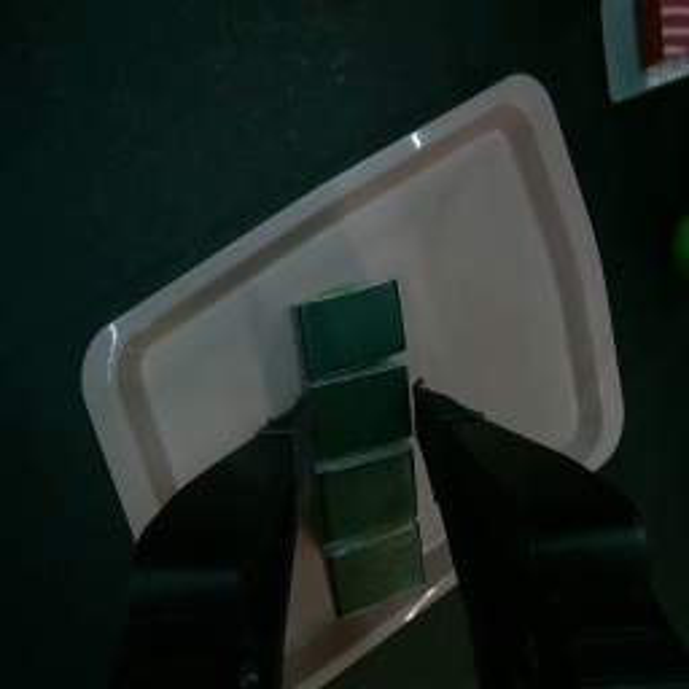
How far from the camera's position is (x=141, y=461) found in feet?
0.534

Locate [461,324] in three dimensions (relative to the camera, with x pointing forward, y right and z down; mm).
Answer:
(194, 53, -8)

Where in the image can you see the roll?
(359, 445)

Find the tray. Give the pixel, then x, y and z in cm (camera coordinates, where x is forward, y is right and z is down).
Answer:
(512, 243), at (19.5, 7.7, -3.6)

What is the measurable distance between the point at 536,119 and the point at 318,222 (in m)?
0.103

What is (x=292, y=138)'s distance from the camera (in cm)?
17.0

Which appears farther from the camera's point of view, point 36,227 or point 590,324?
point 590,324

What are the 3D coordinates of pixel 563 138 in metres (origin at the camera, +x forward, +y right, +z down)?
(0.195, 0.101, -0.073)

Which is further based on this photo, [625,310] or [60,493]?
[625,310]

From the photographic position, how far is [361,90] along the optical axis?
17.3cm

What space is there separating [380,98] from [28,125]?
0.133 metres

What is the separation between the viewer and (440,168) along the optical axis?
0.604 feet

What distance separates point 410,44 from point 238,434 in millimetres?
143

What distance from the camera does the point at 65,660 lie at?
0.174 metres

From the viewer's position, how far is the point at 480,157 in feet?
0.616

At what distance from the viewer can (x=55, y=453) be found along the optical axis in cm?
16.4

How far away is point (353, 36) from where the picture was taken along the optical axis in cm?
17.1

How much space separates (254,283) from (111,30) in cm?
8.6

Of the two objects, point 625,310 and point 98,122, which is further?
point 625,310
